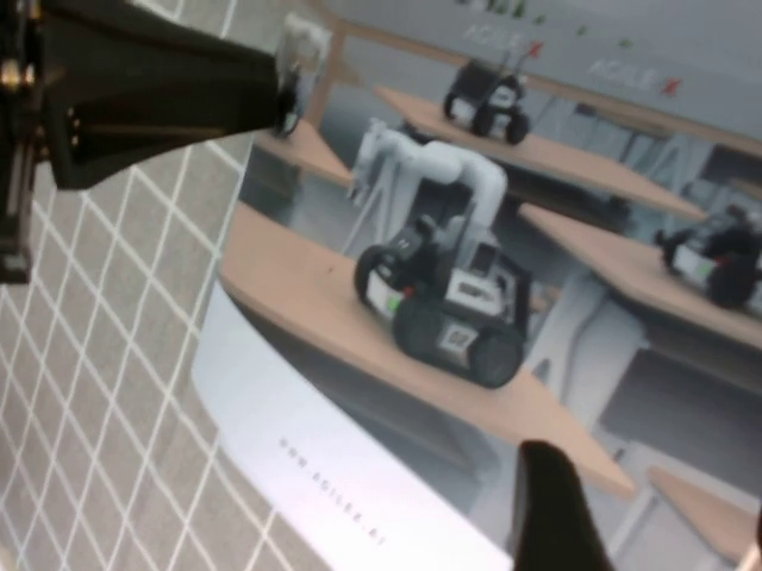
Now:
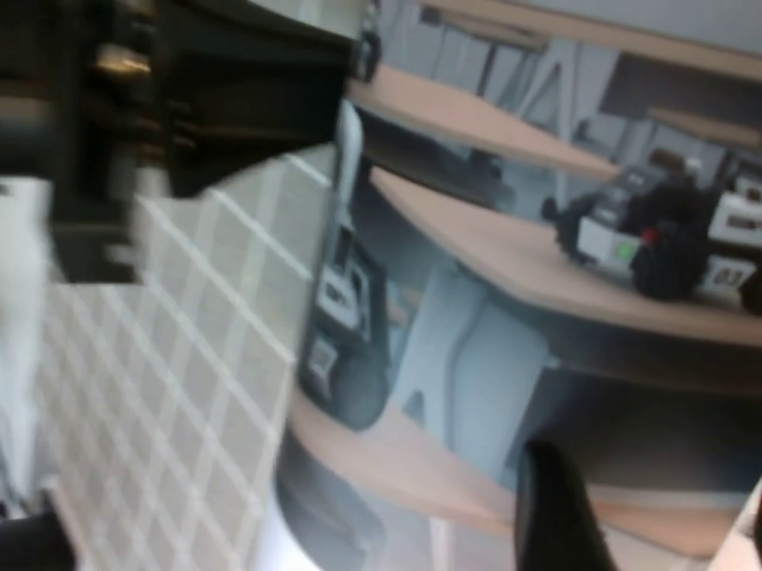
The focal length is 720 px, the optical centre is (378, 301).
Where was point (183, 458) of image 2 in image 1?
[91, 422]
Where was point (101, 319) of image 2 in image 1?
[21, 295]
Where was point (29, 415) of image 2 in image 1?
out of view
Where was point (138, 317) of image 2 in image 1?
[56, 290]
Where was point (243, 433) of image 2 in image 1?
[146, 393]
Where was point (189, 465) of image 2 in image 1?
[97, 428]
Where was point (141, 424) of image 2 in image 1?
[53, 393]
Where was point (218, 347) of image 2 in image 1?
[127, 315]
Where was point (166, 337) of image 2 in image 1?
[80, 308]
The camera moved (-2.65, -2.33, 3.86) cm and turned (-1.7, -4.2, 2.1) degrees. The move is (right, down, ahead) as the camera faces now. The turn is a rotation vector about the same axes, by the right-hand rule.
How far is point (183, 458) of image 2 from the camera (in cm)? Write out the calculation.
Match in image 1: (91, 422)
Lens distortion: small
Corrected for the turn = (91, 422) rotated by (1.7, 4.2, -2.1) degrees = (156, 406)
Parallax in y = 406 − 458 = -52 px
Pixels from centre = 406 − 301 = 105 px
Depth = (focal length × move down − pixels from centre × move ahead) ÷ parallax = (720 × (-2.33) − 105 × 3.86) ÷ (-52) = (-1677.6 − 405.3) ÷ (-52) = -2082.9 ÷ (-52) = 40.1 cm
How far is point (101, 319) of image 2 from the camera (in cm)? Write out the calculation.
Match in image 1: (21, 295)
Lens distortion: small
Corrected for the turn = (21, 295) rotated by (1.7, 4.2, -2.1) degrees = (84, 286)
Parallax in y = 286 − 319 = -33 px
Pixels from centre = 286 − 301 = -15 px
Depth = (focal length × move down − pixels from centre × move ahead) ÷ parallax = (720 × (-2.33) − (-15) × 3.86) ÷ (-33) = (-1677.6 − (-57.9)) ÷ (-33) = -1619.7 ÷ (-33) = 49.1 cm
